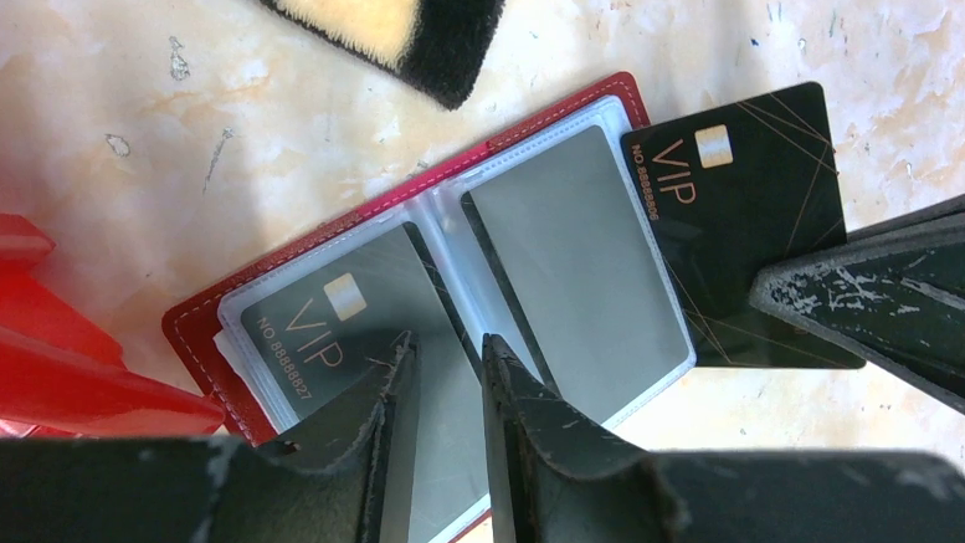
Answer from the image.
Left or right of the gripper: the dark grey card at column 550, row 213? Easy: right.
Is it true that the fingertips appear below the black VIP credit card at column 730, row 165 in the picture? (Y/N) Y.
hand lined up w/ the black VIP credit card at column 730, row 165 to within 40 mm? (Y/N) N.
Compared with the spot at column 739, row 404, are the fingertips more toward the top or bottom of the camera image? The fingertips are nearer the top of the camera image than the spot at column 739, row 404.
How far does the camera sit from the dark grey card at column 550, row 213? Maybe 164 mm.
